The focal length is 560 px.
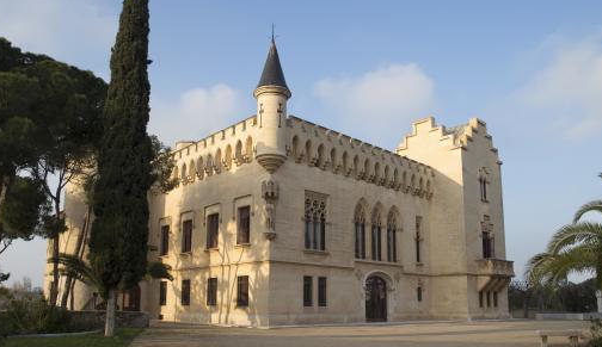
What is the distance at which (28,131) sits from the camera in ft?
69.4

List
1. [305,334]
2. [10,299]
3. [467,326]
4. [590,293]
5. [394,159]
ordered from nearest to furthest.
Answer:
[10,299], [305,334], [467,326], [394,159], [590,293]

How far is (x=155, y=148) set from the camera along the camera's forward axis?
103 feet

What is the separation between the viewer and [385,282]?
1429 inches

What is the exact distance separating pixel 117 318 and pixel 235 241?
8590 mm

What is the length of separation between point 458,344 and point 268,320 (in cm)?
1169

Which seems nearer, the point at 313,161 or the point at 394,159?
the point at 313,161

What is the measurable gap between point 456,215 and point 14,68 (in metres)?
29.9

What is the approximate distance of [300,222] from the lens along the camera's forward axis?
31.0 meters

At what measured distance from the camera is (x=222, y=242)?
32.3m

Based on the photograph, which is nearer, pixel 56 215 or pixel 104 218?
pixel 104 218

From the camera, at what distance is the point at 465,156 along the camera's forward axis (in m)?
42.0

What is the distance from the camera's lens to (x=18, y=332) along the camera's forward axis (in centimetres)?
1812

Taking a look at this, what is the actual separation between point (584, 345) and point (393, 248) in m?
20.5

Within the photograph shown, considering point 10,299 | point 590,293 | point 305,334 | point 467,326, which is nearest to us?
point 10,299

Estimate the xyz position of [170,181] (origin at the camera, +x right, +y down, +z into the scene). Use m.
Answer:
(-7.99, 0.51, 33.85)

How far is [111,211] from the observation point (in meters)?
20.1

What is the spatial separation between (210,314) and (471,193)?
70.4 ft

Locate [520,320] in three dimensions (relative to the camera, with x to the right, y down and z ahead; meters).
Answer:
(16.86, 11.31, 42.98)

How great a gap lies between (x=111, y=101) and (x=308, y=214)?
14.2 meters

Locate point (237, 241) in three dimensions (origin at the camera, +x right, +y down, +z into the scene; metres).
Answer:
(-3.60, 3.83, 31.18)

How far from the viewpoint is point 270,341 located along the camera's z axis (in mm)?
19318

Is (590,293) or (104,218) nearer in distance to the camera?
(104,218)
